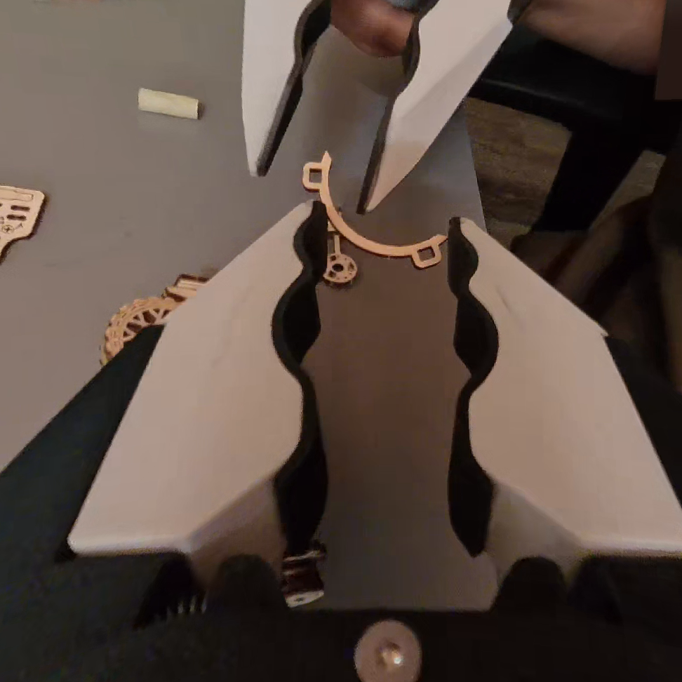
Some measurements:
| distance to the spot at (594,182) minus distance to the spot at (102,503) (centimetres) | 31.8 |
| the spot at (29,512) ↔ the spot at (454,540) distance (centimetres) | 15.3 |
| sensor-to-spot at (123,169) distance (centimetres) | 24.0 |
